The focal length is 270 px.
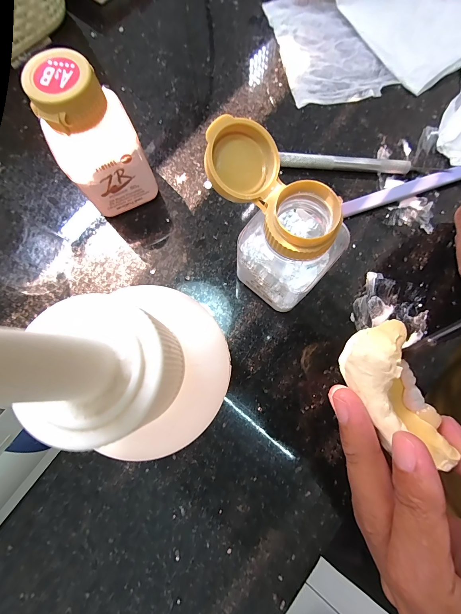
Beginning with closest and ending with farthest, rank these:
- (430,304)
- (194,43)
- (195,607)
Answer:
(195,607) < (430,304) < (194,43)

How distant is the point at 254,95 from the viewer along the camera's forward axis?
0.20m

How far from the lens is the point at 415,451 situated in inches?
3.92

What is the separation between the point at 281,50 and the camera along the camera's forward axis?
20.6 centimetres

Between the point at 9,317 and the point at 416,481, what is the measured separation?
21.4cm

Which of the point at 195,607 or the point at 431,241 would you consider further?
the point at 431,241

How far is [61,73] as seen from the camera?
0.377ft

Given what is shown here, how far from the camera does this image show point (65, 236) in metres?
0.18

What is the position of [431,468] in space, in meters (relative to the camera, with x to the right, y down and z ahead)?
(0.071, 0.057, 0.096)

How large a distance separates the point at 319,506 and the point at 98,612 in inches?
4.65

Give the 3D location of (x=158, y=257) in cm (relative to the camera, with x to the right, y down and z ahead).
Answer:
(-4.5, -3.1, 17.2)

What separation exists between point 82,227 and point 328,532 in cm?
22.4

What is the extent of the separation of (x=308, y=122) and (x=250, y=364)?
0.17 metres

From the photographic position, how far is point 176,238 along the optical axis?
17.5 cm

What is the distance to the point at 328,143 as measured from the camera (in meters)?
0.19

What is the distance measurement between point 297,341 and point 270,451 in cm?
6.2

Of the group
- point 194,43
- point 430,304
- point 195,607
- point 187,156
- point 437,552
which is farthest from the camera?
point 194,43

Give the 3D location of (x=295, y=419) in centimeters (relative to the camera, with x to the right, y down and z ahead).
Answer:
(3.6, 6.2, 15.1)

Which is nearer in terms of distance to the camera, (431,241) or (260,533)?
(260,533)

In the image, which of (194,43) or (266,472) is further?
(194,43)

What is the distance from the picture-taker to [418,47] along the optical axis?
196 mm

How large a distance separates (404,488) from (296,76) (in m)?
0.26

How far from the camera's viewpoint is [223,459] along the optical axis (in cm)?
14.6
